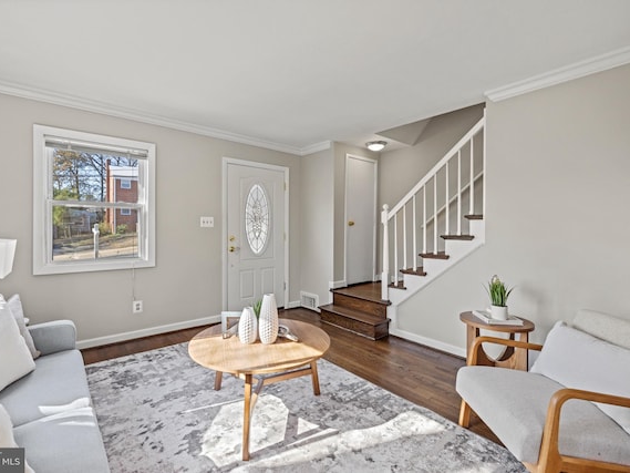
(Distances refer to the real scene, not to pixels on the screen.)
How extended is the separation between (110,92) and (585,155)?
3900 mm

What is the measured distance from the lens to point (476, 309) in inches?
117

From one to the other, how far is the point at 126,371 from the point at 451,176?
4.06 metres

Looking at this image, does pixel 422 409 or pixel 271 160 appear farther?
pixel 271 160

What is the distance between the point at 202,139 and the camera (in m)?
3.78

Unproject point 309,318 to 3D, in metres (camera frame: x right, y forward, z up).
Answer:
(-0.08, 4.26, -1.09)

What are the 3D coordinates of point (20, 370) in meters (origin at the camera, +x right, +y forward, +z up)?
(-1.54, 1.60, -0.70)

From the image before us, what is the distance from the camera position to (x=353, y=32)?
198 centimetres

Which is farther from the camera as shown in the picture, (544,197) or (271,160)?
(271,160)

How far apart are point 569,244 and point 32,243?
176 inches

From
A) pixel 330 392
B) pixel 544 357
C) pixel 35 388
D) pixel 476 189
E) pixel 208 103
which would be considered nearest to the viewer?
pixel 35 388

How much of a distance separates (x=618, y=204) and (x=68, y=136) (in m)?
4.51

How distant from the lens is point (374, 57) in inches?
89.3

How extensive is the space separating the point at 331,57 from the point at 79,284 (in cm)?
304

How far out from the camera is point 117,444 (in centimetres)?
174

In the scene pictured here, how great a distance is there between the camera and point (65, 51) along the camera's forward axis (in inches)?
83.7

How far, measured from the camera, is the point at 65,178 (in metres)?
2.93

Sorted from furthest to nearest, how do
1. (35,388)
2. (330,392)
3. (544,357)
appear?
(330,392)
(544,357)
(35,388)

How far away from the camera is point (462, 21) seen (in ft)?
6.21

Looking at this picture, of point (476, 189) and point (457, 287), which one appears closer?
point (457, 287)

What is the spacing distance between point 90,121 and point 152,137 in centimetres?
57

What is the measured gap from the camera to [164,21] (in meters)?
1.83

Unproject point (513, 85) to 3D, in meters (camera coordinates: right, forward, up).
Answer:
(1.64, 2.71, 1.25)
